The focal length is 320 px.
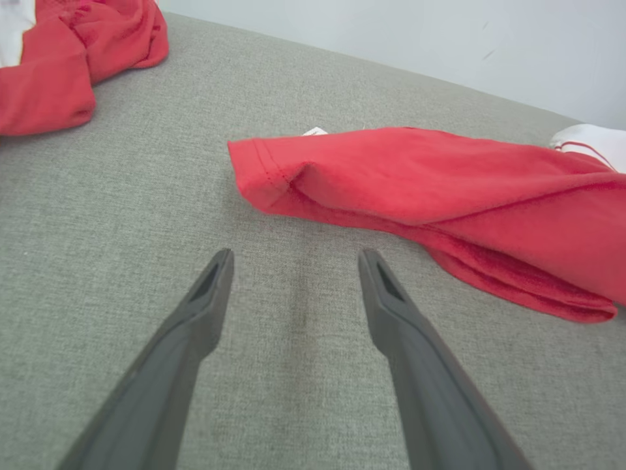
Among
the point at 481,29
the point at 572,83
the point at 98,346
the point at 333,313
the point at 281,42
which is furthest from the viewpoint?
the point at 572,83

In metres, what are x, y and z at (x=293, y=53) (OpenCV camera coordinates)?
(-0.019, -0.178, 0.305)

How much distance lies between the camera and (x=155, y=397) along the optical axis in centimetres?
6.0

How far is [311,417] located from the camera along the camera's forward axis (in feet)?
0.425

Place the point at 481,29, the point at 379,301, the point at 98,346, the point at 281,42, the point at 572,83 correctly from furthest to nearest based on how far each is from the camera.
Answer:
1. the point at 572,83
2. the point at 481,29
3. the point at 281,42
4. the point at 98,346
5. the point at 379,301

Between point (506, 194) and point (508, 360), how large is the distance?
0.083 m

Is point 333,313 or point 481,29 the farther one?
point 481,29

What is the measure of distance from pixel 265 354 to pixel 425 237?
10.4 centimetres

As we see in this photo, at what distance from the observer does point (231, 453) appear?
0.118m

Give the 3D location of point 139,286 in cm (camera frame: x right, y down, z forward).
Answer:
(-7.7, 2.3, 13.6)

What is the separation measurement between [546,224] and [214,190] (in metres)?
0.177

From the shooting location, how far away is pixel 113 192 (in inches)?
6.14

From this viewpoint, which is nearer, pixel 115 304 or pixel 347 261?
pixel 115 304

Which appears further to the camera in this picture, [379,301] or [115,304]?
[115,304]

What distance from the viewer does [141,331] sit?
0.128 meters

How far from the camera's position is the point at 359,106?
259mm

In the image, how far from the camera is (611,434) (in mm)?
163

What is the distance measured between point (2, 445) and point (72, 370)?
0.102 feet

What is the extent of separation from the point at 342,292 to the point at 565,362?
12.6cm

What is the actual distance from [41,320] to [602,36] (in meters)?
0.776

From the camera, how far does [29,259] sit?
0.424 ft

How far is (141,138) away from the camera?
0.591 feet

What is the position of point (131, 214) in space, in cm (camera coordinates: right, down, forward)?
(-9.1, -1.0, 15.2)
